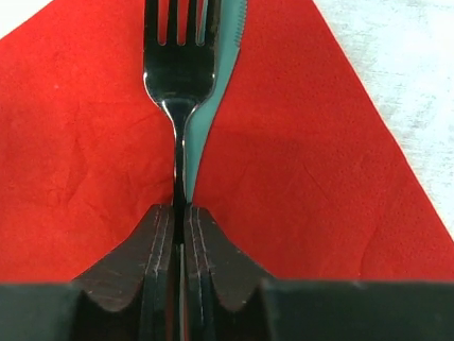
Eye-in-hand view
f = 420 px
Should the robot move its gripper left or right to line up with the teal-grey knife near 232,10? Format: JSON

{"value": "right"}

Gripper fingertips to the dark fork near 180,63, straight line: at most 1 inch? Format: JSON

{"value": false}

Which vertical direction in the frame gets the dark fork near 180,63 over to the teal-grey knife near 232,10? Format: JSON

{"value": "up"}

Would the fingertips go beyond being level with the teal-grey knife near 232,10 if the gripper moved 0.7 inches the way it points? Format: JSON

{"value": false}

